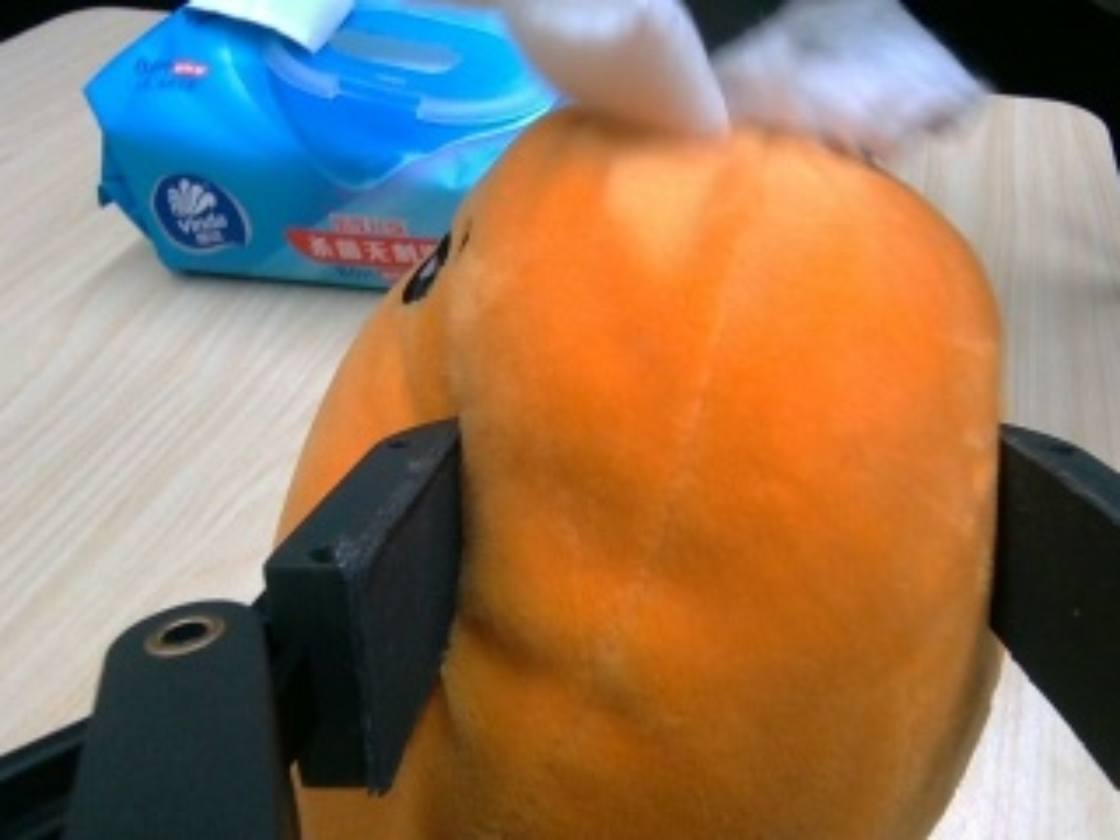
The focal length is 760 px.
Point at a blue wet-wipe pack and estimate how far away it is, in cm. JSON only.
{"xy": [299, 159], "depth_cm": 23.3}
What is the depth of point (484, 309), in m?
0.084
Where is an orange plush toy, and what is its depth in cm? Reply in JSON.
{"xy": [694, 327], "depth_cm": 7.5}
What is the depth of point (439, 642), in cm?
8.0
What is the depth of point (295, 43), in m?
0.250
